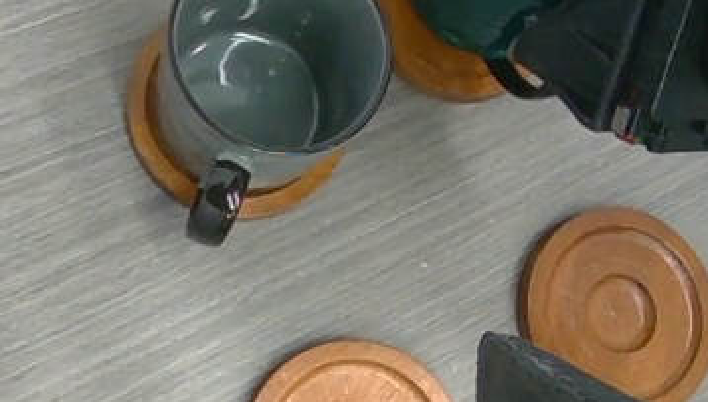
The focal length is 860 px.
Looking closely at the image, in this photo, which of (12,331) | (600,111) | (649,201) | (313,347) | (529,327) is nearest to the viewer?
(600,111)

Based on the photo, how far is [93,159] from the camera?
0.39 metres

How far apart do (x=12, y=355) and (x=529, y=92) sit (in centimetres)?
26.8

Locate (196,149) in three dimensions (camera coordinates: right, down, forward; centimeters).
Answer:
(-6.6, -2.1, 35.2)

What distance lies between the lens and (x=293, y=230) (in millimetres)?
419

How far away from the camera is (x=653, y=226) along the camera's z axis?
1.547ft

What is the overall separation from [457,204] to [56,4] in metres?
0.22

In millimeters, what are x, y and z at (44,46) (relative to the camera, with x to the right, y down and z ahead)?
(-149, -74, 398)

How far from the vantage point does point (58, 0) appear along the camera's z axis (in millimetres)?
404

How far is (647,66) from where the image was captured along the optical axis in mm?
298

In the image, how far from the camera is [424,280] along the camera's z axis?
43.6cm

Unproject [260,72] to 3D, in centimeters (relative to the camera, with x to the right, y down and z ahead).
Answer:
(-4.7, -6.2, 41.5)

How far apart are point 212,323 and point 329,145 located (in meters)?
0.12

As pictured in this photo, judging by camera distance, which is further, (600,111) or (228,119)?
(228,119)

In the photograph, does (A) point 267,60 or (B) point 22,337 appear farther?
(A) point 267,60

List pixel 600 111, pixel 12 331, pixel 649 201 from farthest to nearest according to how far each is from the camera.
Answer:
pixel 649 201 > pixel 12 331 > pixel 600 111

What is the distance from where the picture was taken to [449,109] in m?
0.46

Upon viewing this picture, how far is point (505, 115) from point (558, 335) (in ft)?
0.39

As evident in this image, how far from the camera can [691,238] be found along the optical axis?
1.609 ft

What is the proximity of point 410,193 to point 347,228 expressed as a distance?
0.128ft

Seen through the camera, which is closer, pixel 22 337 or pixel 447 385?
pixel 22 337

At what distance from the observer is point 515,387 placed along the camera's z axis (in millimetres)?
131
